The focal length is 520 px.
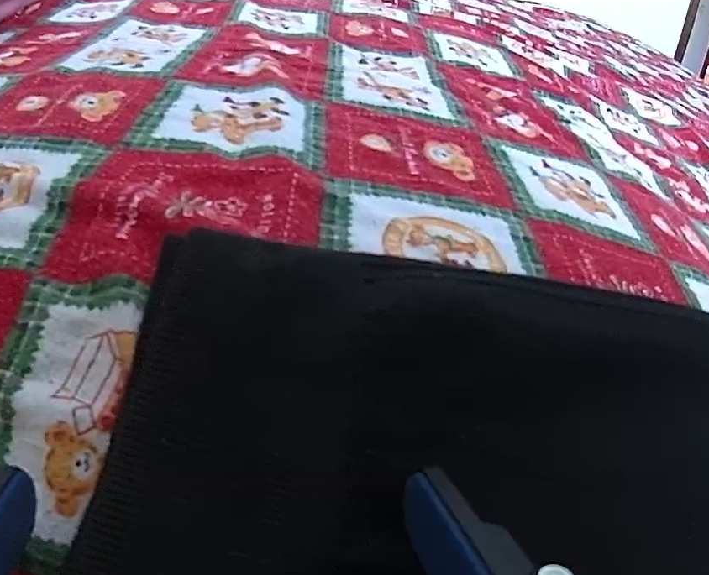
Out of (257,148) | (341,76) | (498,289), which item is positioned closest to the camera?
(498,289)

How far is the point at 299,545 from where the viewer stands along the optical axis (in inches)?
3.68

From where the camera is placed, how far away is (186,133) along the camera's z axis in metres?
0.231

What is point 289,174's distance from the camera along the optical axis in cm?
22.0

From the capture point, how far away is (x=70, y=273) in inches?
5.94

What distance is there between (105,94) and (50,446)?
218mm

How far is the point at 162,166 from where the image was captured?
0.206m

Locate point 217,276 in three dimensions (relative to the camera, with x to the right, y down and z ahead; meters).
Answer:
(-0.035, -0.003, 0.127)

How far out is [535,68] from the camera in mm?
500

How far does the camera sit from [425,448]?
0.117 meters

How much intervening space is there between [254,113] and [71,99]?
10.4 cm

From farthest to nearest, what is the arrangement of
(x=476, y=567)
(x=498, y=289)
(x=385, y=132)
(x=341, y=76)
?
(x=341, y=76)
(x=385, y=132)
(x=498, y=289)
(x=476, y=567)

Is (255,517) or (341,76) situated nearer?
(255,517)

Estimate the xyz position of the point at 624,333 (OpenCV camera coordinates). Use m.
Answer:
(0.092, 0.013, 0.154)

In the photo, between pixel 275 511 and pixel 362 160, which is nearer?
pixel 275 511

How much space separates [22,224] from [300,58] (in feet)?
0.847

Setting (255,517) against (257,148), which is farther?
(257,148)

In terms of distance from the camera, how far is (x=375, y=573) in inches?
3.71

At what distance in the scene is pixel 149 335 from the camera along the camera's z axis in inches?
4.45

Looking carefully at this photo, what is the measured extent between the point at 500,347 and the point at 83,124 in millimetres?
217

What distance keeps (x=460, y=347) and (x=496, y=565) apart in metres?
0.063

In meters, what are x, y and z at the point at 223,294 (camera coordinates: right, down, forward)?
(-0.032, 0.002, 0.124)

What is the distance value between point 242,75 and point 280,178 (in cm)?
13.2
